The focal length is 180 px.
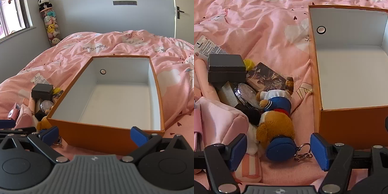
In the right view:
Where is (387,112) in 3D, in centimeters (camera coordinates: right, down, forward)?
(11.5, 1.9, 18.7)

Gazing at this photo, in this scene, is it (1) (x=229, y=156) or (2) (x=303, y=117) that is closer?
(1) (x=229, y=156)

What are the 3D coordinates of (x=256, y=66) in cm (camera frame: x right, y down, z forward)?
(-7.5, -6.6, 37.9)

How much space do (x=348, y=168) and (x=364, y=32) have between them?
0.43 m

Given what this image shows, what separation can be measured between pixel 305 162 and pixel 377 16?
380 millimetres

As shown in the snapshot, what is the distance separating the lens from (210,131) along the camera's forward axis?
0.21 metres

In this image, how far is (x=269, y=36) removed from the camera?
0.46 meters

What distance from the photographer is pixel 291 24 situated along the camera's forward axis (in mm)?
476

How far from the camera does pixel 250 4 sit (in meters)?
0.61

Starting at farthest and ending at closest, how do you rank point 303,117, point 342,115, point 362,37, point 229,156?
1. point 362,37
2. point 303,117
3. point 342,115
4. point 229,156

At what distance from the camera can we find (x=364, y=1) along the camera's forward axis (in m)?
0.67

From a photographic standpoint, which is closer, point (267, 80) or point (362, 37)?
point (267, 80)

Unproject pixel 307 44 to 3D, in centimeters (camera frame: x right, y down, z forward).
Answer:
(4.5, -14.1, 46.2)

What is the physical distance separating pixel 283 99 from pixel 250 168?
0.13 m

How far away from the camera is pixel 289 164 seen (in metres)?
0.26

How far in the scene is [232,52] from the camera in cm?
41.0

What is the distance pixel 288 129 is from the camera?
25.0 cm

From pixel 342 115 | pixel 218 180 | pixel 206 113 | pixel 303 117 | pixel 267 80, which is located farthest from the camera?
pixel 267 80

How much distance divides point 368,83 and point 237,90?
0.27 m

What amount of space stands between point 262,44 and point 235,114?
0.946ft

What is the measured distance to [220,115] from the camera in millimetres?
210

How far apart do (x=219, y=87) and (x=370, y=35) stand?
39.5 cm

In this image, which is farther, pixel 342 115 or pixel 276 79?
pixel 276 79
